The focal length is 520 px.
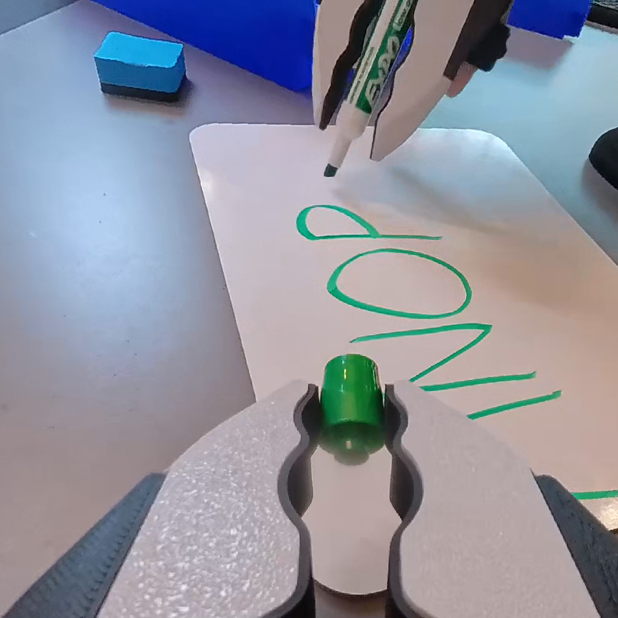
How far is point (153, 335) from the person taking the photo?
234mm

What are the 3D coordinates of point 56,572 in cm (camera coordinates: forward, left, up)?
(7.2, 3.6, -3.9)

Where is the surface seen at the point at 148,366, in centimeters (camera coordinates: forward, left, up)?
(22.0, 6.5, -2.7)

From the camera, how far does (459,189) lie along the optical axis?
14.24 inches

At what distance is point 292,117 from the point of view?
41.3 centimetres

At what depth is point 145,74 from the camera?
15.61 inches

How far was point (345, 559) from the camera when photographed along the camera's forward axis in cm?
15.9

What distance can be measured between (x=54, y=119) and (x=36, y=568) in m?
0.293

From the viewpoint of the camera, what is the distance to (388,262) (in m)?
0.291

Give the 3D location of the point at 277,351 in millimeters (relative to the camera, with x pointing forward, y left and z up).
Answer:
(232, 13, -22)

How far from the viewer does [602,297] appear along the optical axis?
28.7cm

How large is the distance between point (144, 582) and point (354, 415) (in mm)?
67

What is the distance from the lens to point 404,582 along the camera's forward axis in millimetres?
67

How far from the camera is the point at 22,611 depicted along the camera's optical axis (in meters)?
0.066
